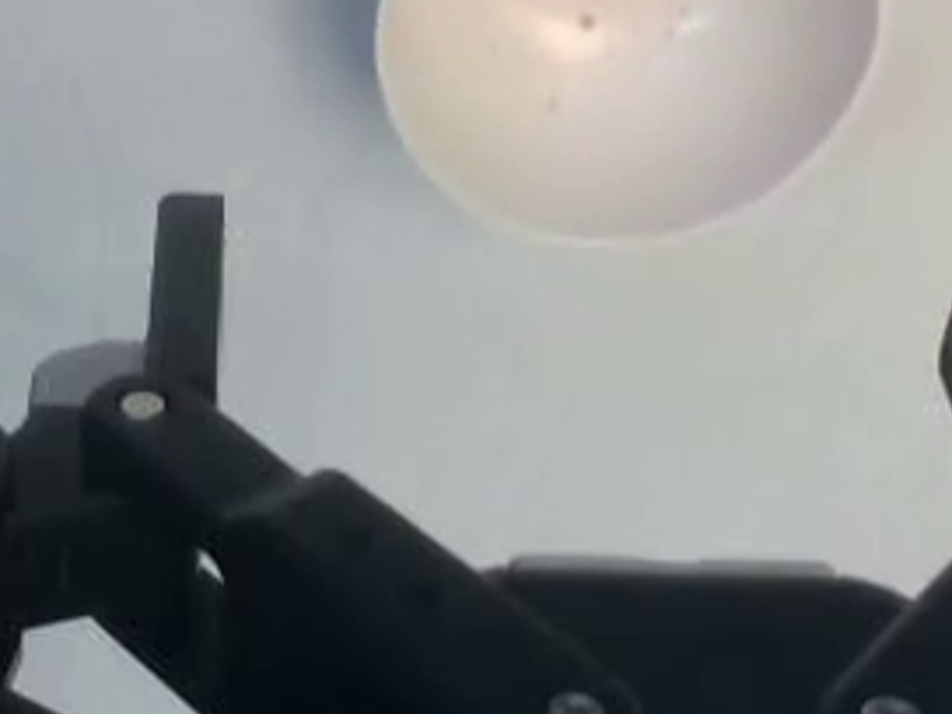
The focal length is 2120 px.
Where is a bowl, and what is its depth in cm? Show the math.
Position in the image: (624, 5)
Opposite edges: (379, 14), (880, 14)
Size in the image = 880 - 379 = 501 px
True size ≈ 12.1 cm
Distance = focal length × true size / size in the image = 2120 × 12.1 / 501 = 51.2 cm
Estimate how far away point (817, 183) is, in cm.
58.9
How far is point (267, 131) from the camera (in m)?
0.58
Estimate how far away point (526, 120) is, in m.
0.54
